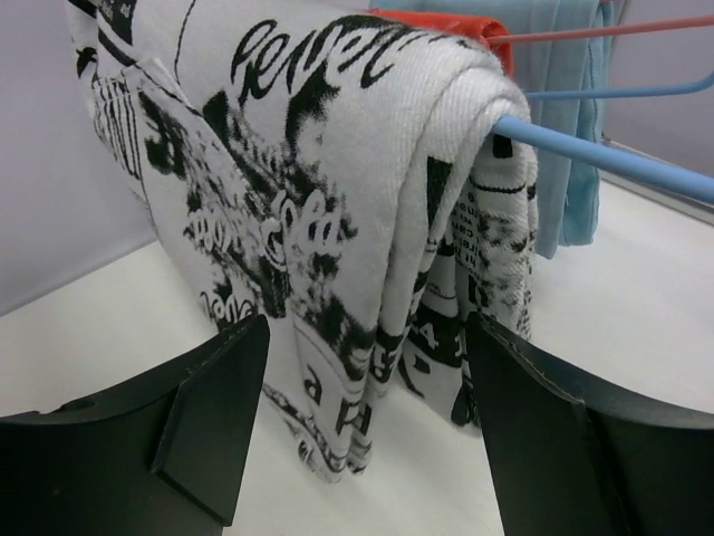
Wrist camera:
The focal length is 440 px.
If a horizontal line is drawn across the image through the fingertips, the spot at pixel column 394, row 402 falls below it.
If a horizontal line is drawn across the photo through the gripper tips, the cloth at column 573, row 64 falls above it.
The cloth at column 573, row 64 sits 30.7 centimeters from the gripper's fingertips.
